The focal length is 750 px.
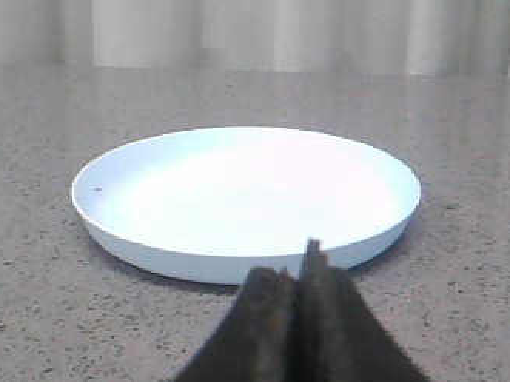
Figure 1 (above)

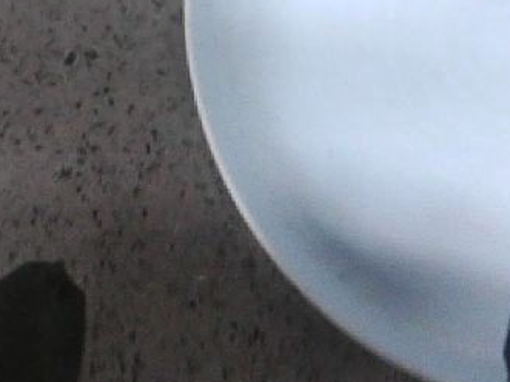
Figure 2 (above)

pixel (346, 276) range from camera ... 7.5 inches
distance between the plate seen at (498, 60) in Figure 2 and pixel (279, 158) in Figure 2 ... 2.8 inches
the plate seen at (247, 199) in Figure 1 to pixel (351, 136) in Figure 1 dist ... 5.8 inches
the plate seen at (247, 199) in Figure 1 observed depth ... 17.3 inches
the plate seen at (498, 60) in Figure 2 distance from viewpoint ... 8.2 inches
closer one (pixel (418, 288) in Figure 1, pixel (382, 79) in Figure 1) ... pixel (418, 288) in Figure 1
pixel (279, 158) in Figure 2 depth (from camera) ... 7.6 inches
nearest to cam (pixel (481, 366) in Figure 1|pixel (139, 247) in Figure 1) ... pixel (481, 366) in Figure 1
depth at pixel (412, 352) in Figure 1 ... 11.6 inches
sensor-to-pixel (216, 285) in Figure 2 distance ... 7.6 inches
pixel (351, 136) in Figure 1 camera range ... 21.9 inches
